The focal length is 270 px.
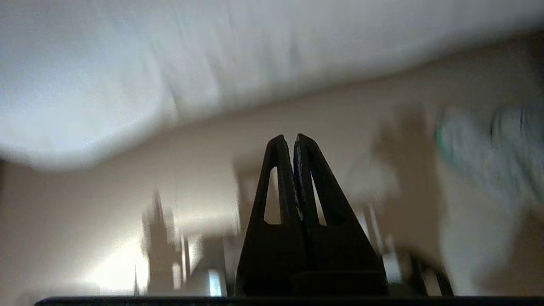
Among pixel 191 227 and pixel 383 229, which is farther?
pixel 191 227

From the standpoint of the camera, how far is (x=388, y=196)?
0.883 metres

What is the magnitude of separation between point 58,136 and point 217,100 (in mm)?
518

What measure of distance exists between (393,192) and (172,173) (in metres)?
0.873

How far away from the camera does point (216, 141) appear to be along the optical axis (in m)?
1.131

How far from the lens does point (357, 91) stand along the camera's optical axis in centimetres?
97.3

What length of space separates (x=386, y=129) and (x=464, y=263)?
45.3 cm

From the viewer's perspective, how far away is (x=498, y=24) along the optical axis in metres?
0.523

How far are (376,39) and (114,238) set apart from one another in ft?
4.238

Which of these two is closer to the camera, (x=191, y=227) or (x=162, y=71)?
(x=162, y=71)

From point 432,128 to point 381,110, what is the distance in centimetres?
16.6

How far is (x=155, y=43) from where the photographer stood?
0.572 m

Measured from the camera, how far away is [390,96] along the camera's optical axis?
3.071ft

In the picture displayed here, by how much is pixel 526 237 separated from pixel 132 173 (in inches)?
56.61

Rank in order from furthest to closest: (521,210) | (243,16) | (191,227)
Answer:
(191,227) → (521,210) → (243,16)

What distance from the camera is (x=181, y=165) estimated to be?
3.834 feet

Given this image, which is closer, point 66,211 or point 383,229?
point 383,229

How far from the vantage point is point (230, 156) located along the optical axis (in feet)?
3.591

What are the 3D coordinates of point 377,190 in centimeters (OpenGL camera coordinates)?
(34.6, -11.4, -89.9)

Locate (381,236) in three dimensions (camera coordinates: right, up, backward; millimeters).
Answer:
(349, -259, -870)

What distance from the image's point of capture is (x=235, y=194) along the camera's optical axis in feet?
3.458

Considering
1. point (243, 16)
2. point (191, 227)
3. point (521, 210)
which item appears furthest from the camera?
point (191, 227)

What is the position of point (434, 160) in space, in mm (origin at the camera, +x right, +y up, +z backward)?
(514, -15, -858)
